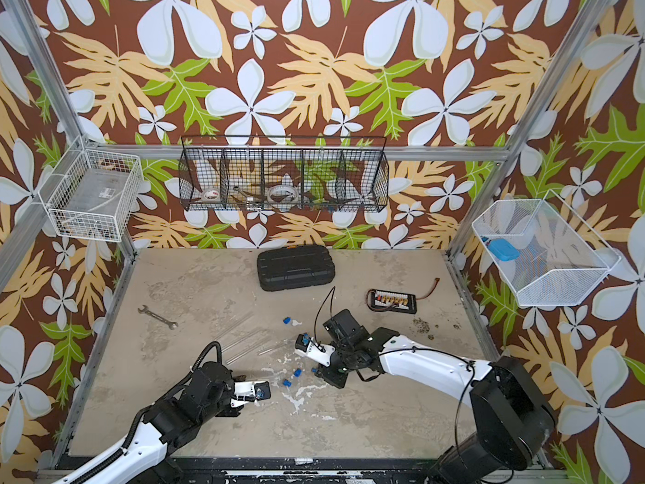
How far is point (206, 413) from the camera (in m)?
0.65
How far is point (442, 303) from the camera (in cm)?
109.5
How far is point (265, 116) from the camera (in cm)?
88.6
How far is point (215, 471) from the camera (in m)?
0.79
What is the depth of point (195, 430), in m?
0.60
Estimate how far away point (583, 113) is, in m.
0.75
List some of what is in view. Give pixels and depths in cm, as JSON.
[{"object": "blue object in basket", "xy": [504, 250], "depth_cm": 87.2}, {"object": "white wire basket", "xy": [91, 192], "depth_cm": 87.0}, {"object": "small steel wrench", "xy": [144, 309], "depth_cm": 107.6}, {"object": "battery charging board with wires", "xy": [378, 299], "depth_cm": 107.9}, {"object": "black plastic case", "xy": [290, 267], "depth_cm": 110.2}, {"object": "black wire basket", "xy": [241, 174], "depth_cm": 101.8}]
